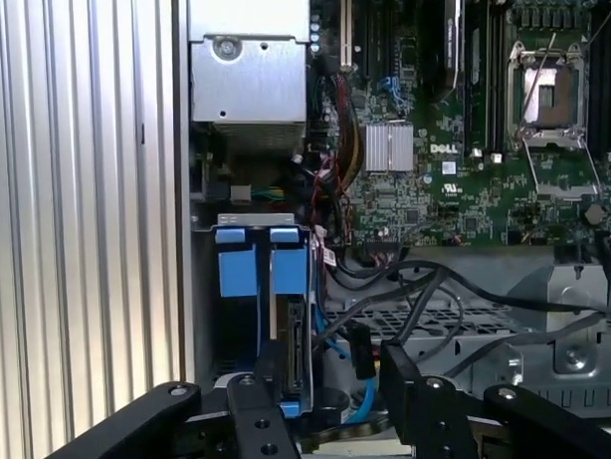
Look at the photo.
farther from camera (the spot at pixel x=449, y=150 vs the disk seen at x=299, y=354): spot at pixel x=449, y=150
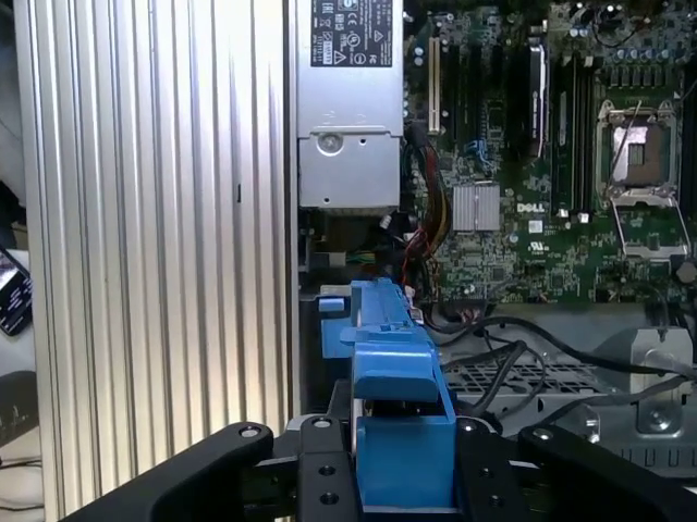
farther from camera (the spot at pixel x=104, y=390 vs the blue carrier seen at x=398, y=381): spot at pixel x=104, y=390
